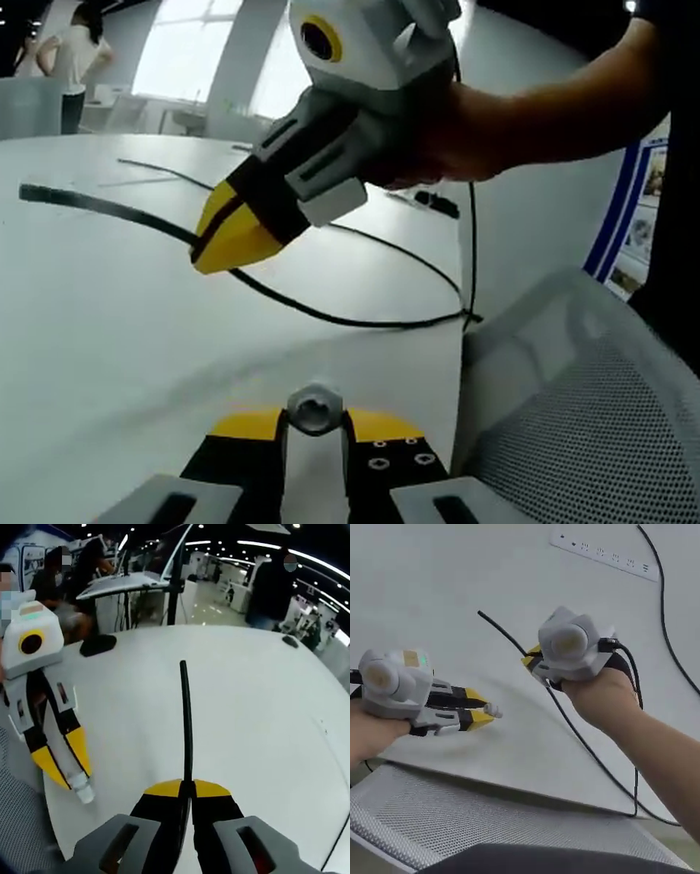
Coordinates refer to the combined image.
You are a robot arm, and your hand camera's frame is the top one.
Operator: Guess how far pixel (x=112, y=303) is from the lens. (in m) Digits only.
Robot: 0.188
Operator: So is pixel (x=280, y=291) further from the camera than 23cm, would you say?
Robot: yes
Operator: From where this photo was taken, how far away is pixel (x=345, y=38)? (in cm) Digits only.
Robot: 11.4
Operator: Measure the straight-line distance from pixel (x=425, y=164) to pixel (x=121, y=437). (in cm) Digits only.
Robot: 23.1
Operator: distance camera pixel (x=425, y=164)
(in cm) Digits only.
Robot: 17.5
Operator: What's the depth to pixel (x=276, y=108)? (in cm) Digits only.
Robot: 282.8
